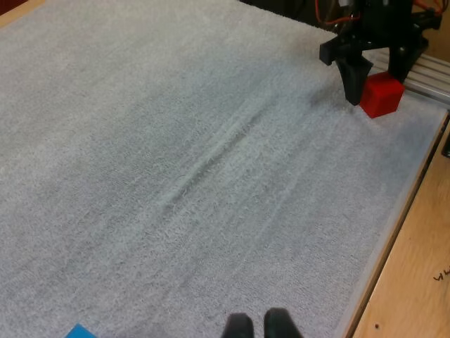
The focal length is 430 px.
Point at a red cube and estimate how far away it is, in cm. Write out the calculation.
Position in the image: (383, 91)
Endpoints: (363, 88), (398, 102)
Apparent span = sqrt((398 - 363)**2 + (102 - 88)**2) = 38 px
Real span ~ 4.5 cm
Depth = focal length * real span / apparent span = 430 * 4.5 / 38 = 50.9 cm
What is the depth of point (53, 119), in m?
0.509
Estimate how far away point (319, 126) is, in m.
0.489
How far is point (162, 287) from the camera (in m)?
0.384
